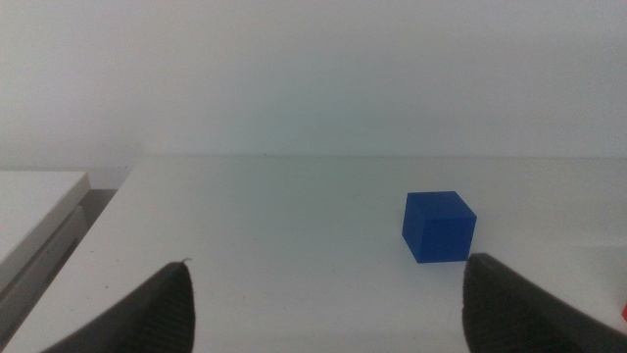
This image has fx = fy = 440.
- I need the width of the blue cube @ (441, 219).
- It's about 7.0 centimetres across.
